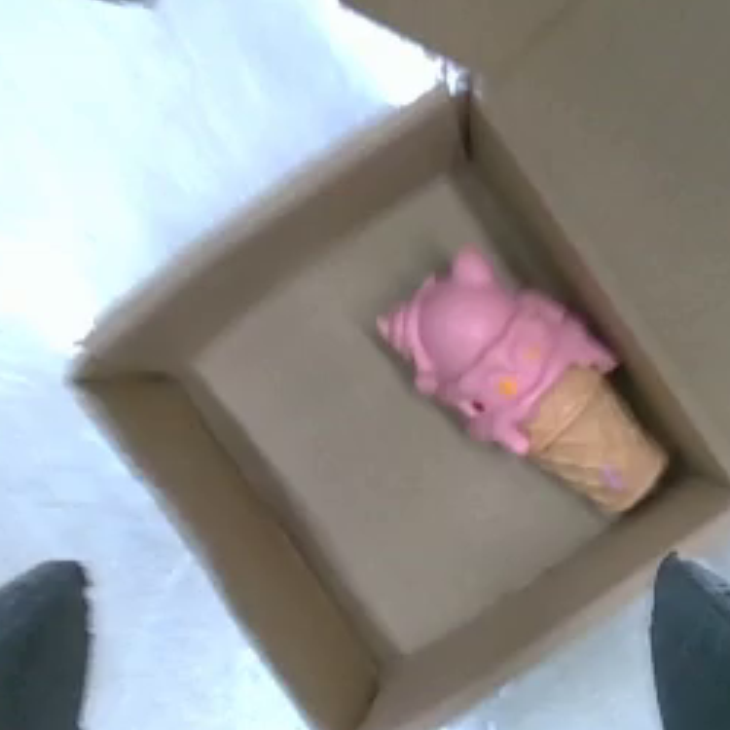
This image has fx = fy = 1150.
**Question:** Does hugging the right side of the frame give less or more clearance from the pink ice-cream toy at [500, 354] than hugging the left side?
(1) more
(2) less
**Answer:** (2)

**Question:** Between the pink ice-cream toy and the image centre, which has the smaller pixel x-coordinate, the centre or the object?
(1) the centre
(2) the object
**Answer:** (1)

